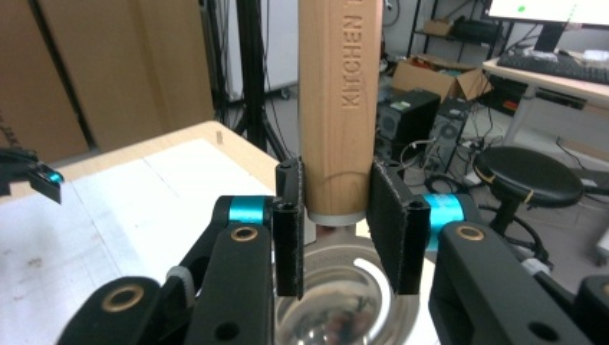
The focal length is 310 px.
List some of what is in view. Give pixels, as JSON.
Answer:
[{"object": "wooden handle", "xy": [341, 101]}]

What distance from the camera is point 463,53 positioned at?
9.376 feet

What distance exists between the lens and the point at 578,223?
4.742ft

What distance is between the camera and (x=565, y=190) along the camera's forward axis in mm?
903

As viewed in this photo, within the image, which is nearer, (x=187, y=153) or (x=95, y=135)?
(x=187, y=153)

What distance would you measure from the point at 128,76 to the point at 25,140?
596 millimetres

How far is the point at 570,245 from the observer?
4.384 ft

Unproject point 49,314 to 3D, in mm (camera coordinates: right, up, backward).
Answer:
(-296, -165, -360)

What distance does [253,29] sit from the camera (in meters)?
1.32

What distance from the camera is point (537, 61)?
1291 millimetres

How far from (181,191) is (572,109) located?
1955 mm

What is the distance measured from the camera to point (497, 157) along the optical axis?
105.0 cm

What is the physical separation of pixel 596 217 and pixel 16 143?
2864 millimetres

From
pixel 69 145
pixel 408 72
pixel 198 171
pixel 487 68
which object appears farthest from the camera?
pixel 408 72

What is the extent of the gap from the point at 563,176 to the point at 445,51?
237.3 cm

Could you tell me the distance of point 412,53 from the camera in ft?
10.38

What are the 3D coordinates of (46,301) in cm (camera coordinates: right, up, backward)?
(-31.0, -15.6, -37.4)

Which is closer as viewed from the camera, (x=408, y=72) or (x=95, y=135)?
(x=95, y=135)
